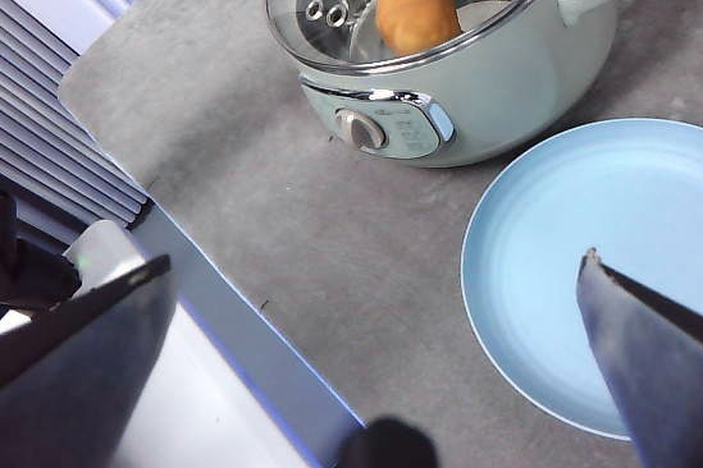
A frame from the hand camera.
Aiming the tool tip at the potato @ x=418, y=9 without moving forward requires 29 mm right and 22 mm up.
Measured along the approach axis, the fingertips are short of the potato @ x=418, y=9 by 314 mm.
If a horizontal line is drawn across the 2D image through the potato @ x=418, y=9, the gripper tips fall below it.
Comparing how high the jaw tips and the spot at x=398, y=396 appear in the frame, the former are higher.
